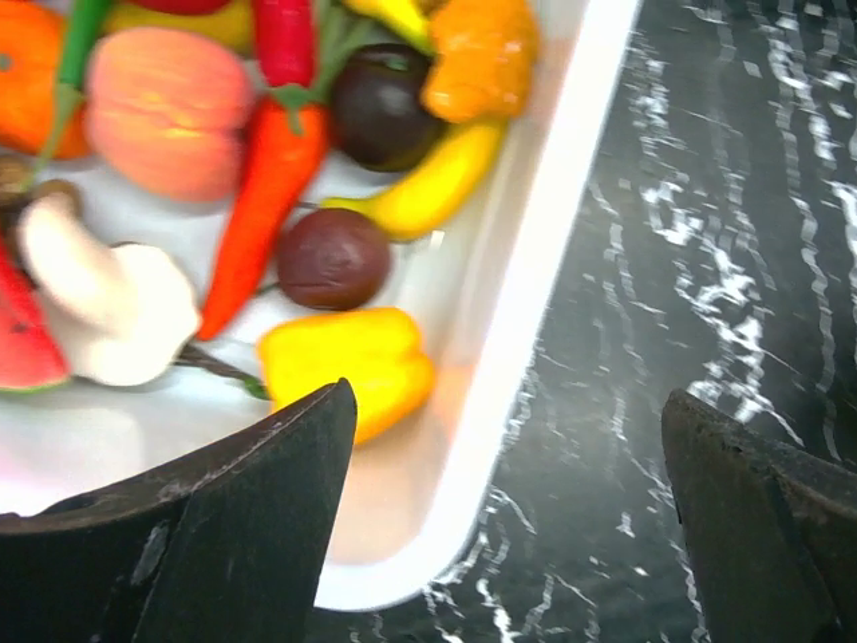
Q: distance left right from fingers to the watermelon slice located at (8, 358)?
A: 213 millimeters to the left.
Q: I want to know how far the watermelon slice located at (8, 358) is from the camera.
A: 243 millimeters.
